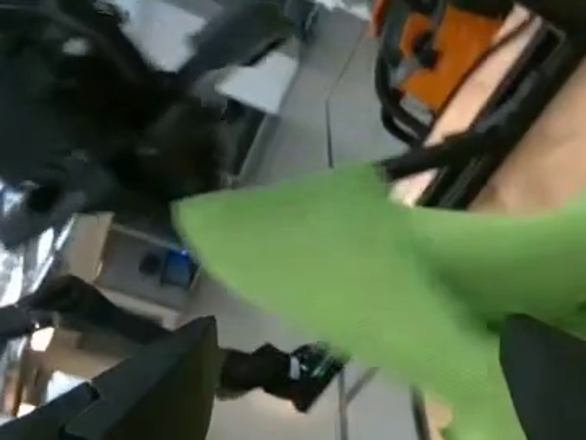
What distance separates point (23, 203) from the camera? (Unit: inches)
10.4 in.
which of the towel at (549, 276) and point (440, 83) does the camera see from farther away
Point (440, 83).
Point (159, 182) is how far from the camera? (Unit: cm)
26.2 cm.
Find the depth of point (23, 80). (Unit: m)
0.238 m.
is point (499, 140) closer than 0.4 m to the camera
No.
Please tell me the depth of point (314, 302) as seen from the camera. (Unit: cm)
25.2 cm.
